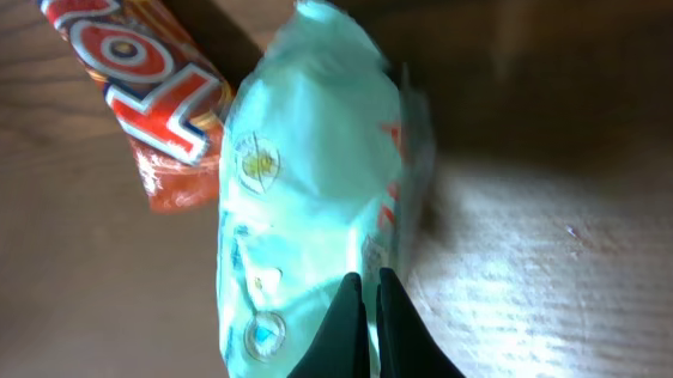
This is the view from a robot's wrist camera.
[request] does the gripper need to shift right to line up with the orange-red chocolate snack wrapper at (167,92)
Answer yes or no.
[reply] no
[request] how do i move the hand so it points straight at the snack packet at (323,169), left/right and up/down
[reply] left 1 centimeter, up 3 centimeters
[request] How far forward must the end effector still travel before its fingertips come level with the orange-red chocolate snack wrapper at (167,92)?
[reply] roughly 5 centimeters
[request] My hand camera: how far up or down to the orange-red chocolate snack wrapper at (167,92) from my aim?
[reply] up 4 centimeters
